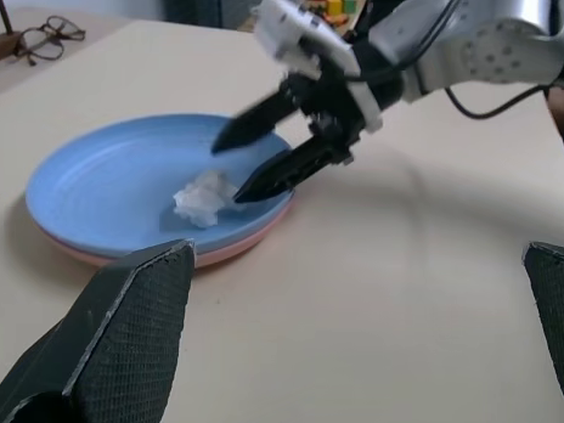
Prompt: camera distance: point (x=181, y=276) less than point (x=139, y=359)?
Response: No.

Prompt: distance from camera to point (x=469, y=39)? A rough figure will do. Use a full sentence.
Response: Seen from the camera, point (x=469, y=39) lies at a depth of 304 millimeters.

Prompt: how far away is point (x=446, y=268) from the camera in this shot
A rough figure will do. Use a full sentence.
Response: The camera is separated from point (x=446, y=268) by 330 millimeters.

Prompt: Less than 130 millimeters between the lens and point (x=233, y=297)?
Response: No.

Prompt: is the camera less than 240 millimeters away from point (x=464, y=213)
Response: No.

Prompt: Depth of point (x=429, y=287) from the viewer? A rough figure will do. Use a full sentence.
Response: Point (x=429, y=287) appears at a camera distance of 315 millimeters.

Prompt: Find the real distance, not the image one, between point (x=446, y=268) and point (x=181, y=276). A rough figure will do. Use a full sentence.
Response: The distance separating point (x=446, y=268) and point (x=181, y=276) is roughly 270 millimeters.

